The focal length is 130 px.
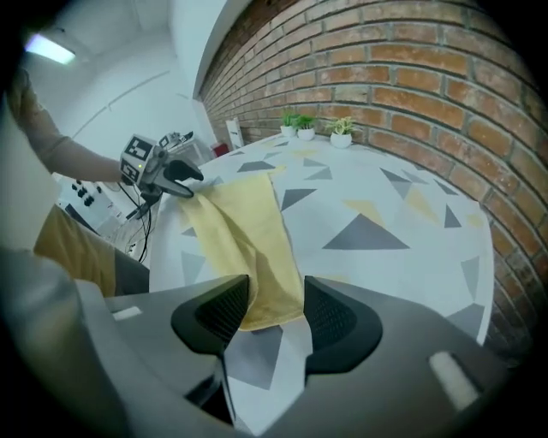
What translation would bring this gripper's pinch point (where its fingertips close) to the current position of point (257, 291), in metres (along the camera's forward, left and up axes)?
(0.014, 0.011, -0.028)

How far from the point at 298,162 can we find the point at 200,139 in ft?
8.56

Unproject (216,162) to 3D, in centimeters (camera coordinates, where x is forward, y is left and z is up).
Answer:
(43.8, 22.0, 19.0)

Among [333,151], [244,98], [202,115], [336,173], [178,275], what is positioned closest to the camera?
[178,275]

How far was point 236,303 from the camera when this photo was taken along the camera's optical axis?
9.2 cm

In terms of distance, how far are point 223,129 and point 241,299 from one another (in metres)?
1.98

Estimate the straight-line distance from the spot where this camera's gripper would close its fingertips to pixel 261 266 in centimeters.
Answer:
3.8

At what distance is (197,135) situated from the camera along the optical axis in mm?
1973

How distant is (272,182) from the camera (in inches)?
10.35

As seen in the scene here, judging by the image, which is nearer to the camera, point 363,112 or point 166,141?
point 363,112

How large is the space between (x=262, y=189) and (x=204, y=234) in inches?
5.34

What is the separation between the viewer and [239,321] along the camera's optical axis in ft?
0.30

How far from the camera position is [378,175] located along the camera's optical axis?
0.714 ft

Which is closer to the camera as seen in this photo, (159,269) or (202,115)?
(159,269)

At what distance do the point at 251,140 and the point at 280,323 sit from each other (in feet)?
3.80

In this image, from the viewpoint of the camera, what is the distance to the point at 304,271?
0.13 meters

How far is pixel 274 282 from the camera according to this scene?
0.13 metres

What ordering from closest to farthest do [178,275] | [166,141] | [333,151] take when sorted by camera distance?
[178,275], [333,151], [166,141]

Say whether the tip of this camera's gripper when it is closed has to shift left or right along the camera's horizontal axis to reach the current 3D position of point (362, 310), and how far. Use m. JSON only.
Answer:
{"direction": "right", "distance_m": 0.051}

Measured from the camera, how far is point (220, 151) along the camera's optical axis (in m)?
1.79

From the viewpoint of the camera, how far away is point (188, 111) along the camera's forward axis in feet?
5.44

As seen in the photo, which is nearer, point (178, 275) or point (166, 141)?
point (178, 275)

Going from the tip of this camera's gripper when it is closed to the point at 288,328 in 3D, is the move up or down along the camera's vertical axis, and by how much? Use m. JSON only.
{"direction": "down", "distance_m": 0.051}

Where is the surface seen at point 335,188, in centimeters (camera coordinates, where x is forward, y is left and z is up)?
(21.3, -10.7, 4.4)

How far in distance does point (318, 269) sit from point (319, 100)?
51.4 centimetres

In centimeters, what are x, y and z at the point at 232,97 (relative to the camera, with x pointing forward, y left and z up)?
(81.3, 35.1, 96.3)

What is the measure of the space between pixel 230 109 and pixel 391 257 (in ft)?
4.74
